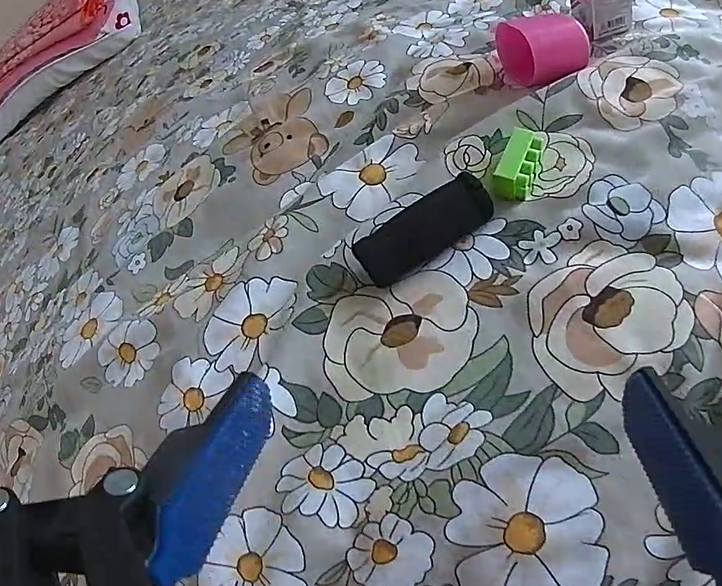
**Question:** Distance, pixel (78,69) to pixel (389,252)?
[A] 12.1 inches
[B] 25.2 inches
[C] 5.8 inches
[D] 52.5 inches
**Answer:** [D]

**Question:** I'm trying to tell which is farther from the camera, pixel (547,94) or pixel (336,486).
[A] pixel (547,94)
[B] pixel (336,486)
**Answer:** [A]

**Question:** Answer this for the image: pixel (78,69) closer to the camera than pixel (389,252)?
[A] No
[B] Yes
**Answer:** [A]

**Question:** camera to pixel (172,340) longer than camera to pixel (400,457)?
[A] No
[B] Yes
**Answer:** [B]

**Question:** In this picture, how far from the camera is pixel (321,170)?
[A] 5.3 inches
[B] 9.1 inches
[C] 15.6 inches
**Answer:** [C]

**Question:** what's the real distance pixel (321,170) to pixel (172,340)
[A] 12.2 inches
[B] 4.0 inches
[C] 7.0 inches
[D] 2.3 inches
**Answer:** [C]

